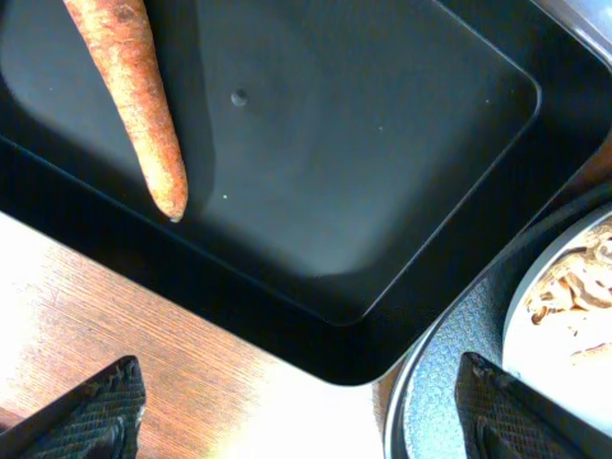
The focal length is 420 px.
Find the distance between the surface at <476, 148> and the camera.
From the lens, the surface at <476, 148> is about 0.206 m away.

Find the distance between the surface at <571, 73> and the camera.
From the lens, the surface at <571, 73> is about 0.169 m away.

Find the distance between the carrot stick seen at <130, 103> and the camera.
From the lens, the carrot stick seen at <130, 103> is about 0.176 m away.

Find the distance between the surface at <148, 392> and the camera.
From the lens, the surface at <148, 392> is about 0.275 m away.

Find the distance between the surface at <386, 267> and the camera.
From the lens, the surface at <386, 267> is about 0.233 m away.

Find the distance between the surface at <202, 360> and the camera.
From the lens, the surface at <202, 360> is about 0.264 m away.

